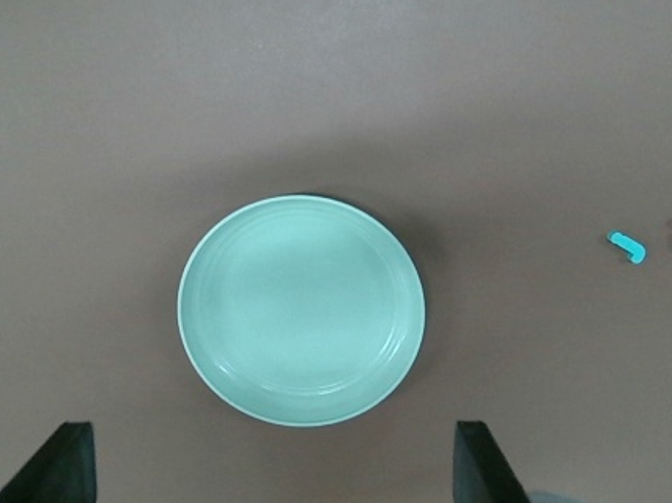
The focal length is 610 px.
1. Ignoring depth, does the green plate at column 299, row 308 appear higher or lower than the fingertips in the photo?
higher
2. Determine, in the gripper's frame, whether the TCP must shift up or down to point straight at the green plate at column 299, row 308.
down
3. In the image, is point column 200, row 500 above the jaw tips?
no
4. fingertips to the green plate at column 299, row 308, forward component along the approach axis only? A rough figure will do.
33 cm
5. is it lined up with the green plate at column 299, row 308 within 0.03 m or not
no
